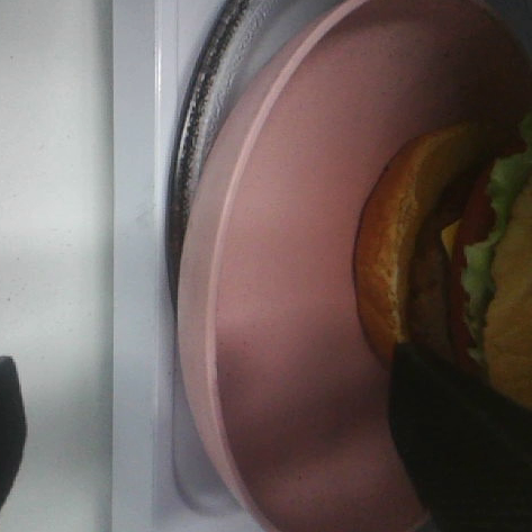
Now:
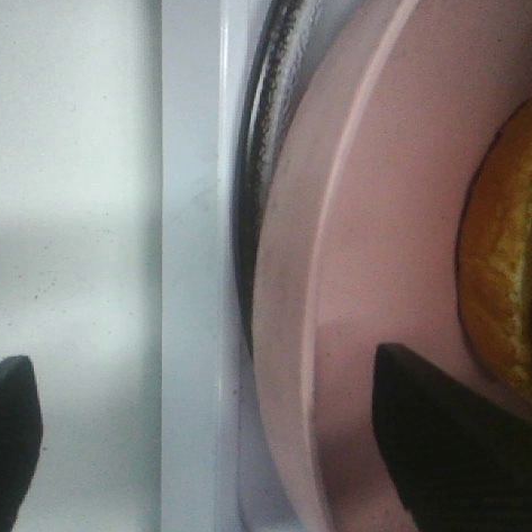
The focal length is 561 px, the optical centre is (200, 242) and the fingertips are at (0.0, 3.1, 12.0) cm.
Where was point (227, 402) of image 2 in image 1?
[164, 383]
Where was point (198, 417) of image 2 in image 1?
[142, 400]
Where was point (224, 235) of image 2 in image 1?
[159, 247]
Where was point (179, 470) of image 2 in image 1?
[127, 450]
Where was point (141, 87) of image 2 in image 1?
[98, 128]
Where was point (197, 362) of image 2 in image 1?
[140, 350]
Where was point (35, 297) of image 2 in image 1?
[8, 299]
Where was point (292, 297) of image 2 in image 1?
[199, 291]
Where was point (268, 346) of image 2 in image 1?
[188, 335]
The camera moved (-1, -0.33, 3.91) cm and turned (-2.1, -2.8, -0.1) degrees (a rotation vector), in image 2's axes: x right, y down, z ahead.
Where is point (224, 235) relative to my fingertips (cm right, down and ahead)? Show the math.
In image 1: (159, 247)
Lens distortion: small
Corrected for the turn = (159, 247) rotated by (2.1, 2.8, 0.1) degrees = (186, 226)
Disparity in x = 186 - 224 = -38 px
Pixels from centre = 186 - 200 = -14 px
Depth = (focal length * move right - pixels from centre * move ahead) / disparity = (561 * (-1) - (-14) * 3.91) / (-38) = (-561 - (-54.74)) / (-38) = -506.26 / (-38) = 13.3 cm
Right of the camera = (x - centre x) * depth / focal length = (224 - 200) * 13.3 / 561 = 0.6 cm
Down from the camera = (y - centre y) * depth / focal length = (235 - 242) * 13.3 / 561 = -0.2 cm
Offset = (right, down, depth) - fingertips = (0.6, -0.2, 13.3) - (0.0, 3.1, 12.0) = (0.6, -3.3, 1.3) cm
If I closed now, would that point be between the fingertips? no
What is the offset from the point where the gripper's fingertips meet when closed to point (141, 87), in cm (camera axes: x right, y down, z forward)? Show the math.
In image 1: (98, 128)
Lens distortion: small
Corrected for the turn = (98, 128) rotated by (2.1, 2.8, 0.1) degrees = (126, 107)
Disparity in y = 107 - 87 = 20 px
Pixels from centre = 107 - 242 = -135 px
Depth = (focal length * move down - pixels from centre * move ahead) / disparity = (561 * (-0.33) - (-135) * 3.91) / 20 = (-185.13 - (-527.85)) / 20 = 342.72 / 20 = 17.1 cm
Right of the camera = (x - centre x) * depth / focal length = (141 - 200) * 17.1 / 561 = -1.8 cm
Down from the camera = (y - centre y) * depth / focal length = (87 - 242) * 17.1 / 561 = -4.7 cm
Offset = (right, down, depth) - fingertips = (-1.8, -4.7, 17.1) - (0.0, 3.1, 12.0) = (-1.8, -7.8, 5.1) cm
If I closed now, would that point be between the fingertips? no
